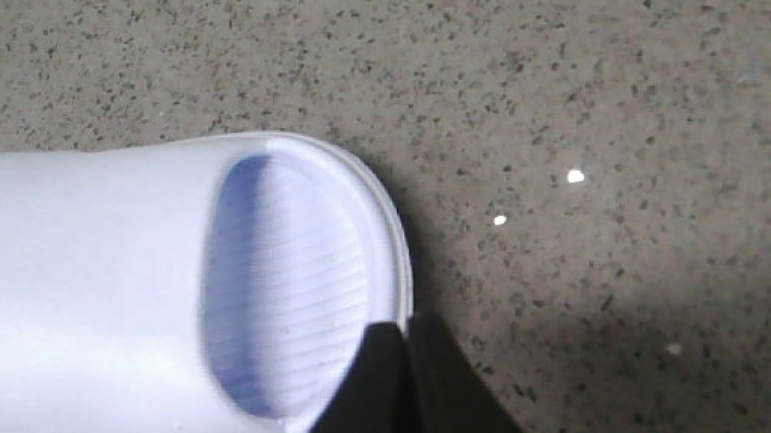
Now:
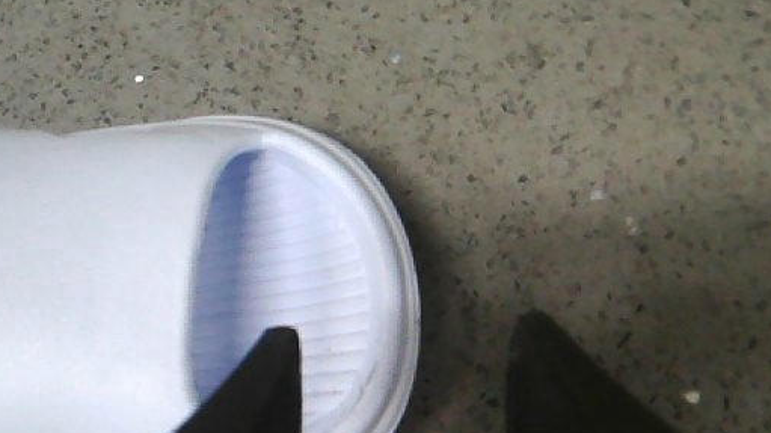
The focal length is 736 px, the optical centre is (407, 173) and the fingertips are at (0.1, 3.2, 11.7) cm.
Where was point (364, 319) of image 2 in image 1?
[363, 299]
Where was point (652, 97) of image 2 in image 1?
[621, 87]
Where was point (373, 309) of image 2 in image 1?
[371, 291]
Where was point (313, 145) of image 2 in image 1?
[315, 148]
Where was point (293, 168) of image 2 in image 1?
[298, 170]
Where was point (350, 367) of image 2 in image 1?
[351, 338]
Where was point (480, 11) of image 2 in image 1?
[463, 28]
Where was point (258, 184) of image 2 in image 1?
[267, 188]
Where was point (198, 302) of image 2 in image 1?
[211, 297]
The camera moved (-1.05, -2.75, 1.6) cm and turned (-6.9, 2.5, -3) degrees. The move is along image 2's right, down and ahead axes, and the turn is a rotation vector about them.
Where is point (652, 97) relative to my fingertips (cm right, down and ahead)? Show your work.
Match in image 1: (621, 87)
Lens distortion: small
Corrected for the turn = (621, 87) rotated by (6.9, -2.5, 3) degrees = (597, 8)
Disparity in y = 8 - 97 = -89 px
Pixels from centre = 8 - 173 = -165 px
Depth = (focal length * move down - pixels from centre * move ahead) / disparity = (736 * (-2.75) - (-165) * 1.6) / (-89) = (-2024 - (-264)) / (-89) = -1760 / (-89) = 19.8 cm
Right of the camera = (x - centre x) * depth / focal length = (652 - 407) * 19.8 / 736 = 6.6 cm
Down from the camera = (y - centre y) * depth / focal length = (97 - 173) * 19.8 / 736 = -2.0 cm
From the fingertips = (right, down, depth) - fingertips = (6.6, -2.0, 19.8) - (0.1, 3.2, 11.7) = (6.5, -5.2, 8.1) cm
Between the fingers? no
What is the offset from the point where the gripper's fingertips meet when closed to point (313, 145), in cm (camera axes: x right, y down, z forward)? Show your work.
Match in image 1: (315, 148)
Lens distortion: small
Corrected for the turn = (315, 148) rotated by (6.9, -2.5, 3) degrees = (285, 52)
Disparity in y = 52 - 145 = -93 px
Pixels from centre = 52 - 173 = -121 px
Depth = (focal length * move down - pixels from centre * move ahead) / disparity = (736 * (-2.75) - (-121) * 1.6) / (-93) = (-2024 - (-193.6)) / (-93) = -1830.4 / (-93) = 19.7 cm
Right of the camera = (x - centre x) * depth / focal length = (313 - 407) * 19.7 / 736 = -2.5 cm
Down from the camera = (y - centre y) * depth / focal length = (145 - 173) * 19.7 / 736 = -0.7 cm
From the fingertips = (right, down, depth) - fingertips = (-2.5, -0.7, 19.7) - (0.1, 3.2, 11.7) = (-2.6, -3.9, 8.0) cm
Between the fingers? no
